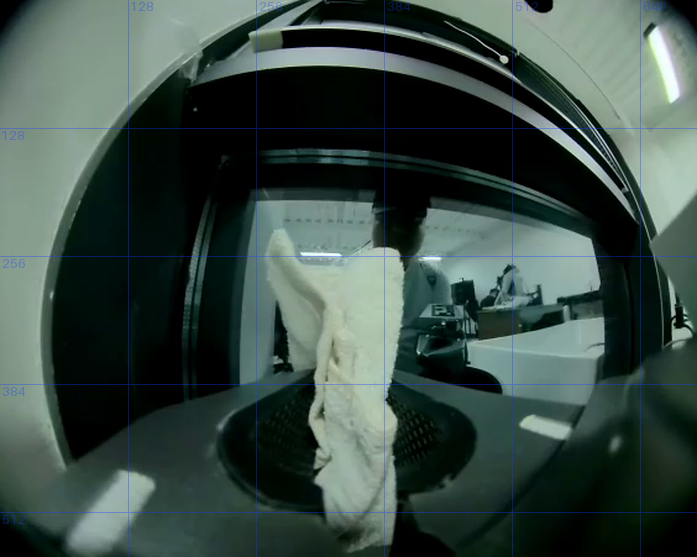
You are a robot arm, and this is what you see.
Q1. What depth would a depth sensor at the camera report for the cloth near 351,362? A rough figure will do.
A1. ~73 mm

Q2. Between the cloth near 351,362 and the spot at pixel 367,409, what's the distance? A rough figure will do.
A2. ~21 mm

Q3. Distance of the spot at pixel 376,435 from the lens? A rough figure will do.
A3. ~63 mm

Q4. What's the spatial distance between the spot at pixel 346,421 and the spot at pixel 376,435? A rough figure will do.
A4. ~14 mm

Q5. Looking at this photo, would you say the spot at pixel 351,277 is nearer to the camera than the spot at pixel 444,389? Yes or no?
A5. no

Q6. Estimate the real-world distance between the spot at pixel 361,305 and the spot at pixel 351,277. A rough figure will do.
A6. ~16 mm

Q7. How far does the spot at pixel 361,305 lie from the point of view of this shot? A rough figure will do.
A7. ~84 mm

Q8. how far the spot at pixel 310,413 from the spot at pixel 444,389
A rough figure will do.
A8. ~63 mm

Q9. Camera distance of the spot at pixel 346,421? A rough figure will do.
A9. ~69 mm

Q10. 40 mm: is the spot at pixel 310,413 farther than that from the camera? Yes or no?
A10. yes

